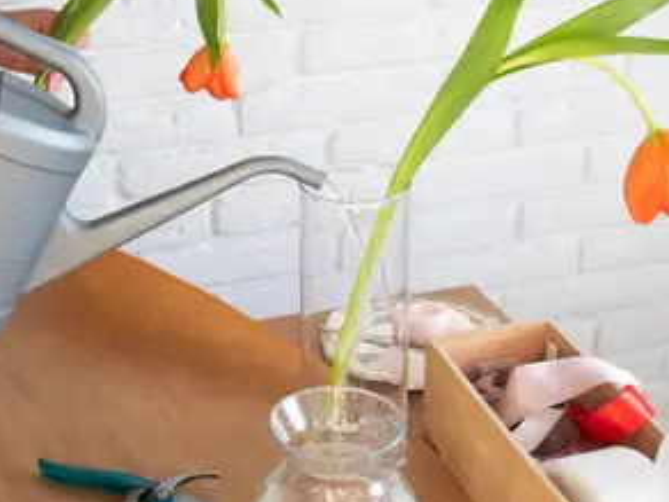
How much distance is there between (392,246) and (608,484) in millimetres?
200

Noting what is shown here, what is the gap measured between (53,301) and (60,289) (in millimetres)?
17

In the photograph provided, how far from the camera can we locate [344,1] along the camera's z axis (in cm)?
135

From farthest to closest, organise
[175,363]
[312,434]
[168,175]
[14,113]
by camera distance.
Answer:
[168,175] → [175,363] → [312,434] → [14,113]

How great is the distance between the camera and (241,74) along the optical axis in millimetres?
1343

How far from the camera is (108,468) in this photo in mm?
840

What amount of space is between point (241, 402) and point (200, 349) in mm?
74

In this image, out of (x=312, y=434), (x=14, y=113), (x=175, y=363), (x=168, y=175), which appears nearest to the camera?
(x=14, y=113)

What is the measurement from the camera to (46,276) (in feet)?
2.30

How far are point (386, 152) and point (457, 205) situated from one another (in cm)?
11

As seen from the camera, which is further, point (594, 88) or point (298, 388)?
point (594, 88)

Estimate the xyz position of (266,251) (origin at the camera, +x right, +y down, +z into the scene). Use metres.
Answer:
(-0.07, 0.00, 1.43)

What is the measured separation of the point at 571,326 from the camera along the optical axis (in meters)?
1.61

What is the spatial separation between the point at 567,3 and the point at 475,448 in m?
0.73

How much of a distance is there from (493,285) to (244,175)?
2.80 ft

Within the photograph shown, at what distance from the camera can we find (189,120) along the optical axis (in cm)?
134

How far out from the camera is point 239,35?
4.34 ft

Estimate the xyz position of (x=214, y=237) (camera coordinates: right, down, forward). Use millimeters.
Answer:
(-119, -14, 1408)

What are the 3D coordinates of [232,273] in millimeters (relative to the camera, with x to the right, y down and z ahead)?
(-102, 23, 1430)

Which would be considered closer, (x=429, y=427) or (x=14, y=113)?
(x=14, y=113)

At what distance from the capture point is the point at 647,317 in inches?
64.9

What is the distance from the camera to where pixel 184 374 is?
95 centimetres

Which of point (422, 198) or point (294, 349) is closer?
point (294, 349)
